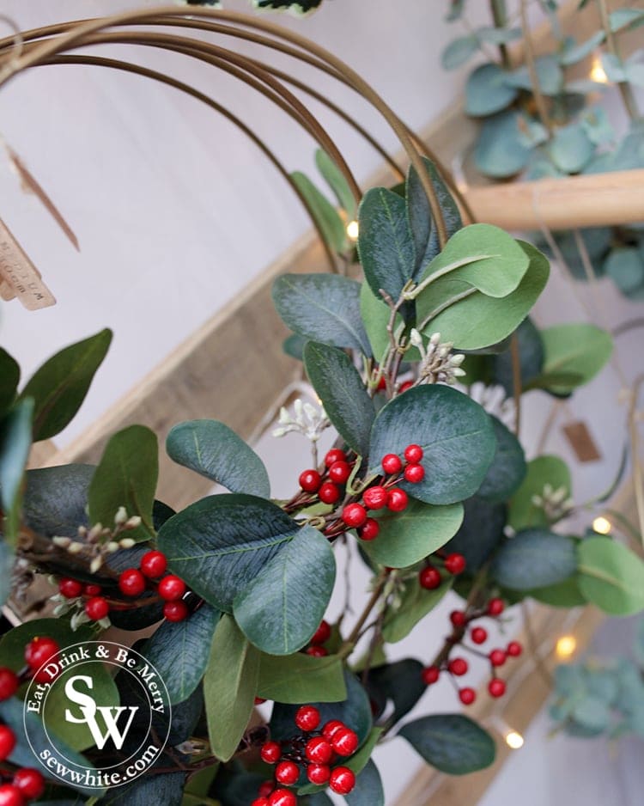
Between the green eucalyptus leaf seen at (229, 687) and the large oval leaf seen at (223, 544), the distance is 5.4 centimetres.
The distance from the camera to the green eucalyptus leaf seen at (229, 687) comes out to 45.1 centimetres.
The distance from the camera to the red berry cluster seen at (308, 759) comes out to 47.8 centimetres.
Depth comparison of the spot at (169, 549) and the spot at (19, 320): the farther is the spot at (19, 320).
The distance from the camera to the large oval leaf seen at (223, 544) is 44.9 centimetres.
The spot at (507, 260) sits 45.6 centimetres from the camera.
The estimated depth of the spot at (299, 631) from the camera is 43.5 centimetres.
